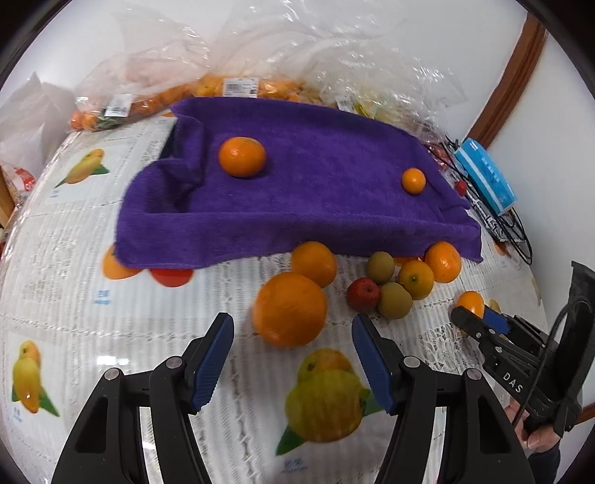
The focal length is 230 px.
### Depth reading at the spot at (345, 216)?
157 mm

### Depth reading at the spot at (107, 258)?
136 mm

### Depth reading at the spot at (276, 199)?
194 mm

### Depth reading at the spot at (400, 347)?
154 mm

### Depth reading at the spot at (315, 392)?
125 mm

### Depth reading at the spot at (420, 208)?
240 mm

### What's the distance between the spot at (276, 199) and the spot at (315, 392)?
154 mm

